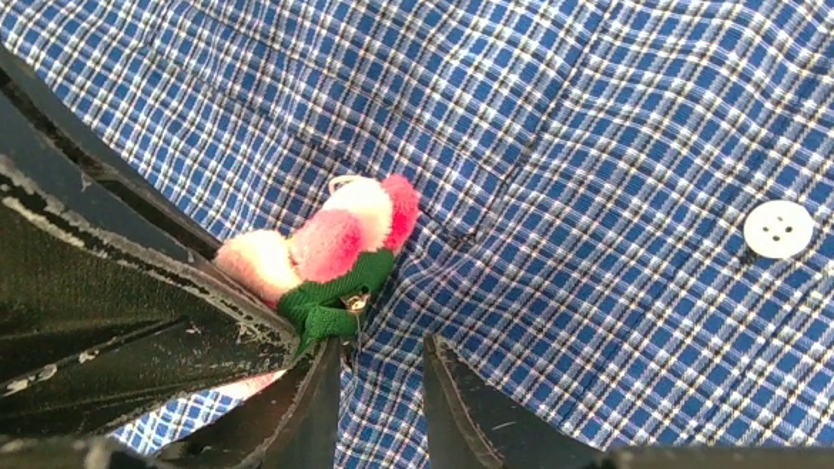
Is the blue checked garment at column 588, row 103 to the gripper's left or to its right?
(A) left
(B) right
B
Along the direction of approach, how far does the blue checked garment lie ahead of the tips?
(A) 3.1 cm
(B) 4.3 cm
A
